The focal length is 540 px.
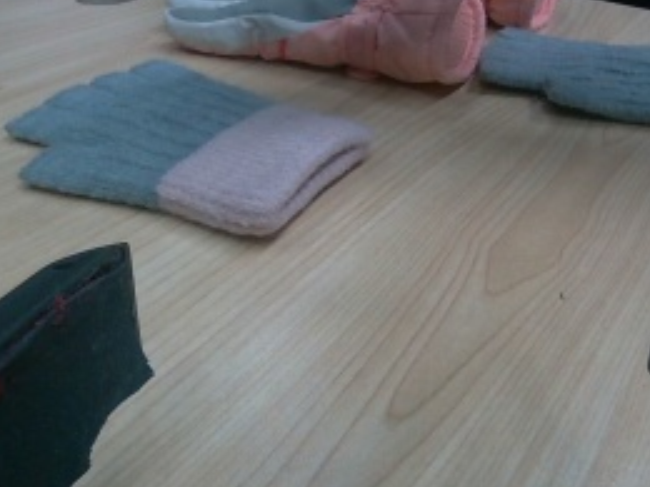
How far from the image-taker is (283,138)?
0.750ft

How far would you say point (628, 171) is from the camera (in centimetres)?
23.8

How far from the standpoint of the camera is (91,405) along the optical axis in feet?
0.262

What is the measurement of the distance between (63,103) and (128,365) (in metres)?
0.220

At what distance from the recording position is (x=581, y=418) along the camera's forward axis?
0.143m

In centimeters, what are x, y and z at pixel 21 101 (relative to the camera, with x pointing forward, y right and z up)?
(29.3, -16.1, 7.5)

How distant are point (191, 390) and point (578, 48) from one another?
29.2cm

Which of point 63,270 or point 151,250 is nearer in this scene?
point 63,270

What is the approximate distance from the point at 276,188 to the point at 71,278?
5.10 inches

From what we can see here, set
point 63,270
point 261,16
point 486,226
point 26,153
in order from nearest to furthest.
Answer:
point 63,270, point 486,226, point 26,153, point 261,16

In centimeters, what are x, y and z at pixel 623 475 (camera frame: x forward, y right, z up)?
(13.1, 7.4, -5.8)

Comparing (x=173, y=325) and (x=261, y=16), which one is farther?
(x=261, y=16)

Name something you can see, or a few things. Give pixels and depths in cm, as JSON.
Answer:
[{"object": "padded glove", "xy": [378, 8], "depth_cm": 29.1}]

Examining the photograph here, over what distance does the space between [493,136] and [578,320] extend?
12.1 cm

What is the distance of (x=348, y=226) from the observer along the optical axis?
0.681ft

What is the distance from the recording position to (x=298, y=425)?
0.142 metres

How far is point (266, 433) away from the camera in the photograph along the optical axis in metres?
0.141

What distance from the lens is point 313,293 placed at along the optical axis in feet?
0.590
